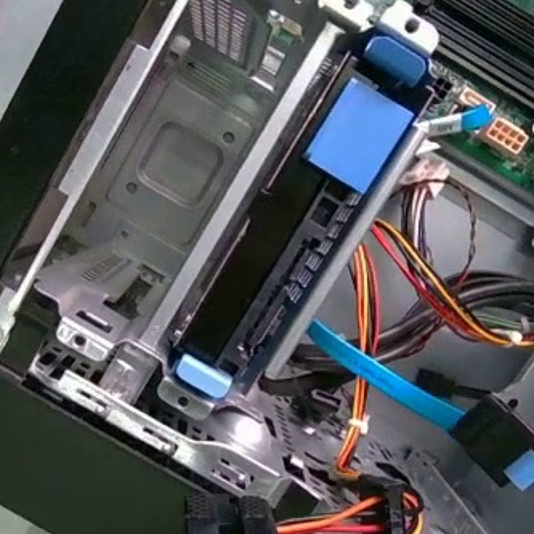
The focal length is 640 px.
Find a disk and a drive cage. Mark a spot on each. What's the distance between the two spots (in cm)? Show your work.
Disk: pixel (292, 247), depth ≈ 18.8 cm
Drive cage: pixel (157, 159), depth ≈ 33.5 cm
Gap in the image plane ≈ 7.1 cm
Depth gap = 33.5 - 18.8 = 14.7 cm
Total distance = sqrt(gap in the image plane^2 + depth gap^2) = sqrt(7.1^2 + 14.7^2) = 16.3 cm
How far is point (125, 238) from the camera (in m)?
0.34
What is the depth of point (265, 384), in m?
0.29
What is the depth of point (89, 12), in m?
0.16
